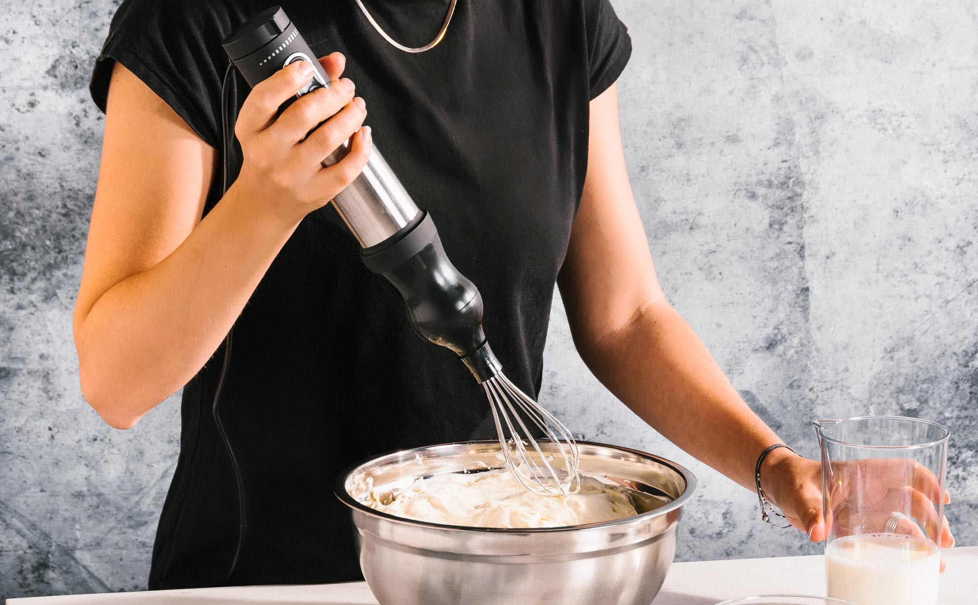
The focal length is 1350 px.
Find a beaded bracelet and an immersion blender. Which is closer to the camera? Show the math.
Beaded bracelet: at (761, 490), depth ≈ 106.8 cm
Immersion blender: at (418, 272), depth ≈ 91.3 cm
Compare the depths: 91.3 < 106.8
Answer: immersion blender
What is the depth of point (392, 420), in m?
1.215
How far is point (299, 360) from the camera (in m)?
1.185
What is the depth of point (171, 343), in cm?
99.2
